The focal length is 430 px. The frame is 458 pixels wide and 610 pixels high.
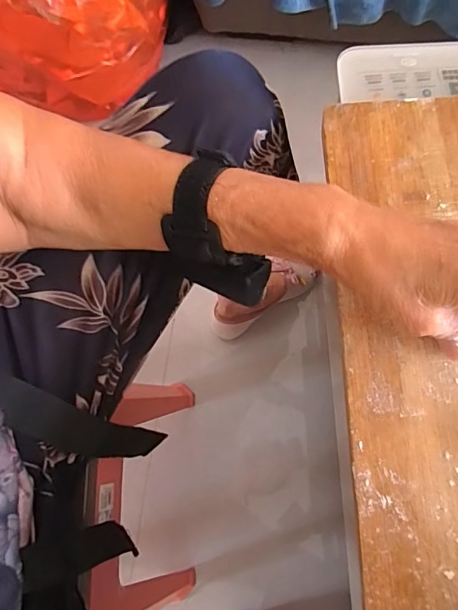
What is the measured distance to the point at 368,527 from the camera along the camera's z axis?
0.240m

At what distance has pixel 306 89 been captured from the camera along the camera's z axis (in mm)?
917

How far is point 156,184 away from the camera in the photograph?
0.821 feet

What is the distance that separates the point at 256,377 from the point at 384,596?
522mm

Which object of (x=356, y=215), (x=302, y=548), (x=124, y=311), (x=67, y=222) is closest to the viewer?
(x=356, y=215)

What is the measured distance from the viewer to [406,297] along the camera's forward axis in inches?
8.23

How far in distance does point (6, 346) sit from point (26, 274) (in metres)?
0.058

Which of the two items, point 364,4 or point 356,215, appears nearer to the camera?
point 356,215

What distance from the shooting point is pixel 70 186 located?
0.268m

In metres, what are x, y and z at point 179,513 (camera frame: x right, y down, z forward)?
(-0.069, 0.331, 0.699)

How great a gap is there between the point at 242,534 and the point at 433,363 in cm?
54.3

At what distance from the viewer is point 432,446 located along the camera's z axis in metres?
0.246

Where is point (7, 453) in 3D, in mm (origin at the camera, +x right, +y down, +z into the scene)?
(-115, 80, 253)

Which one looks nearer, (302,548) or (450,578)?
(450,578)

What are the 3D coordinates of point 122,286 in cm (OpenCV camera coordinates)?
(-7.7, -1.4, 35.1)

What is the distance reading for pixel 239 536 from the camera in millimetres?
682

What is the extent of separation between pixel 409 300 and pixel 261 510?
1.933 feet

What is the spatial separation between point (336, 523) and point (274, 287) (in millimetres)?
386

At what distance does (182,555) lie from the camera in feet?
2.210

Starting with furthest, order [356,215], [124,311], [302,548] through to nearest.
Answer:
1. [302,548]
2. [124,311]
3. [356,215]

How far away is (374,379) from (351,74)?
0.269m

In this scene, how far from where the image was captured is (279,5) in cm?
70.1

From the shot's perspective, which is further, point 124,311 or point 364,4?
point 364,4
